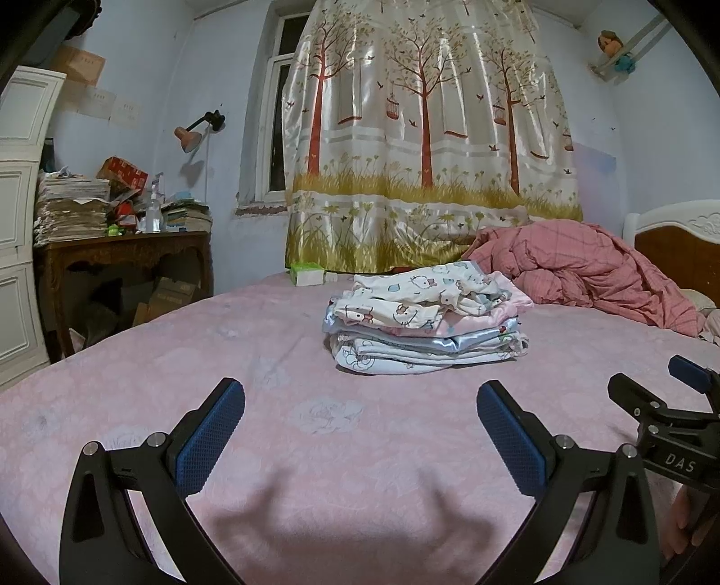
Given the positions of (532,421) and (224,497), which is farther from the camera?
(224,497)

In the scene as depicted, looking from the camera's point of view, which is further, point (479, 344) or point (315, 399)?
point (479, 344)

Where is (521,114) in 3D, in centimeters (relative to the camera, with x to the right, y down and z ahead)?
(82.8, -94.8, 98.4)

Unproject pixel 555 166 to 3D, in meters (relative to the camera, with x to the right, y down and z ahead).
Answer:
(0.988, -0.677, 1.011)

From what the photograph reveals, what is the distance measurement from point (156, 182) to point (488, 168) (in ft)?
5.832

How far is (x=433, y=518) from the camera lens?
0.450 feet

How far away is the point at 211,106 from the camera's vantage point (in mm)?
1130

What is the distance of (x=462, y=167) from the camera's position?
3.470 feet

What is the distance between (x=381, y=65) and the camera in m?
0.946

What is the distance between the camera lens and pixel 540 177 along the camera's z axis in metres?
1.034

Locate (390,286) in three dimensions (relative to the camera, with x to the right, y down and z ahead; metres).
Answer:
(0.043, -0.019, 0.379)

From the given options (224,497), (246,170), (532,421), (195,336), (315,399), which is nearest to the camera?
(532,421)

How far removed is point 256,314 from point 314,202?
646 mm

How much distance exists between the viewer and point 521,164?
104.0 cm

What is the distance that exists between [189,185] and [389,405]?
1563 millimetres

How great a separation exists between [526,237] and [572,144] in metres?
0.843

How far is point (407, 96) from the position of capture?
104.4 centimetres

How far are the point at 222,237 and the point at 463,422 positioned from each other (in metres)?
1.388

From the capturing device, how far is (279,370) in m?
0.345

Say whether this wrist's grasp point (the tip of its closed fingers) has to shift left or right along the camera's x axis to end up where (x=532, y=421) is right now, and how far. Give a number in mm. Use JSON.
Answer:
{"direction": "right", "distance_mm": 60}

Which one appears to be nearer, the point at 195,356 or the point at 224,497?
the point at 224,497

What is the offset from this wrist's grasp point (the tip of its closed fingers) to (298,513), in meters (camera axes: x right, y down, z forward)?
(-0.040, 0.106, 0.009)

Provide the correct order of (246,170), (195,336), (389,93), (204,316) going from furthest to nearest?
(246,170), (389,93), (204,316), (195,336)

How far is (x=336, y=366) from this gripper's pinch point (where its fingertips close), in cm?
24.3

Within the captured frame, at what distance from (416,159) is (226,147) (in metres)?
0.981

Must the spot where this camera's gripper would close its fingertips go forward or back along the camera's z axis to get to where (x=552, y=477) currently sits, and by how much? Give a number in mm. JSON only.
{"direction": "back", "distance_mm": 79}

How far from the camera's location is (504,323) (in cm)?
36.3
